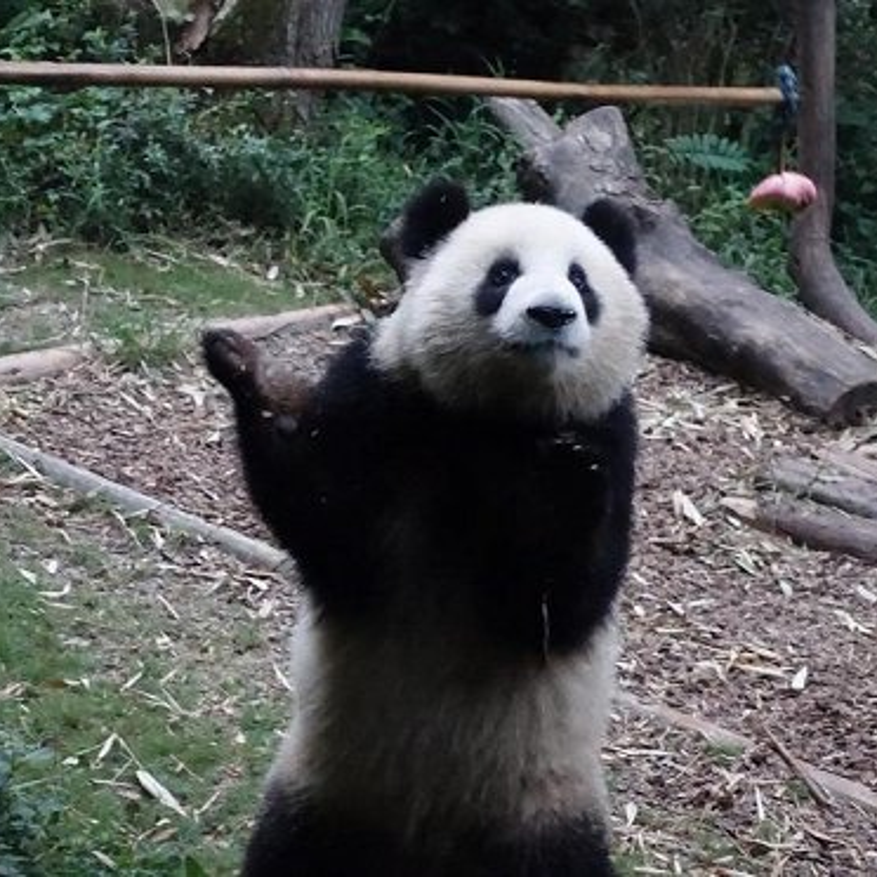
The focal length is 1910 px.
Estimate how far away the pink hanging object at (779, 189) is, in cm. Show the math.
Endpoints: (752, 188), (819, 196)
True size: about 29.6 cm
Size in pixels = sqrt((819 - 752)^2 + (196 - 188)^2) = 67 px
Depth = focal length * true size / size in pixels = 1910 * 29.6 / 67 = 843.8 cm
